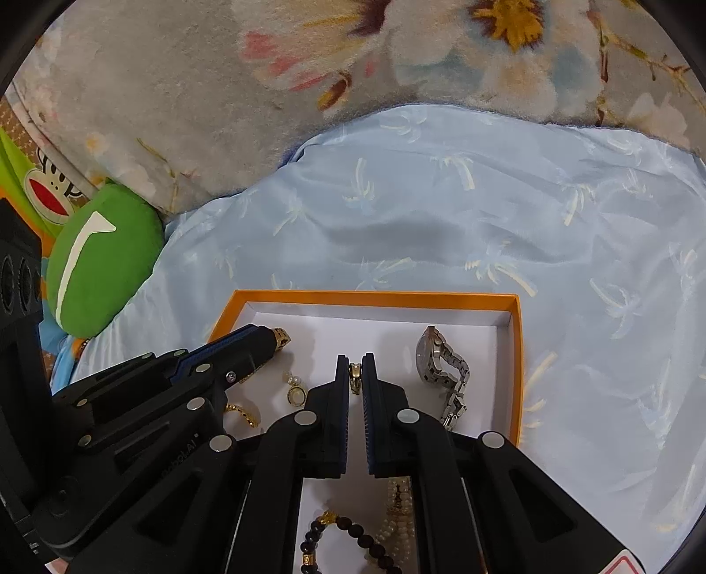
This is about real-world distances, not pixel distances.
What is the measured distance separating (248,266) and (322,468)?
0.767ft

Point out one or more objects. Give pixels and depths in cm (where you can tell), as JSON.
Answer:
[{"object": "small gold ring", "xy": [354, 375]}, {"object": "green cushion", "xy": [104, 256]}, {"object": "dark bead bracelet", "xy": [349, 545]}, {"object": "silver watch", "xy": [441, 369], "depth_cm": 13.8}, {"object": "pearl string", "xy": [395, 515]}]

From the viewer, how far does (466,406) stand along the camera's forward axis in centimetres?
13.0

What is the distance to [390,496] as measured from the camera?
0.106 m

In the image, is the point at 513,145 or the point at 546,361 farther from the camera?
the point at 513,145

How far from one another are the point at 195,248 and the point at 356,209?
0.763 ft

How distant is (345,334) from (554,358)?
0.137m

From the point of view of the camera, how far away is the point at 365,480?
12.6 cm

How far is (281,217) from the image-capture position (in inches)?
10.83

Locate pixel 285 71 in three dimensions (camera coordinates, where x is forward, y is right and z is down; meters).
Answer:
(0.203, -0.071, -0.231)

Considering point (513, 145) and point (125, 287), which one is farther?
point (125, 287)

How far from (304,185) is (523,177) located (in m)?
0.215

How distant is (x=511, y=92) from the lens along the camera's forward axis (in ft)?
0.579

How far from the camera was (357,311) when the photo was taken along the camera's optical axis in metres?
0.180

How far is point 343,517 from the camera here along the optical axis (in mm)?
109

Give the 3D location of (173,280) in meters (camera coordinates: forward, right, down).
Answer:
(0.299, -0.236, -0.022)

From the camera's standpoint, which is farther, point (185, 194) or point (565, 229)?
point (185, 194)

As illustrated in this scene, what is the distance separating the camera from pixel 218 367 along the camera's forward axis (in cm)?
10.8
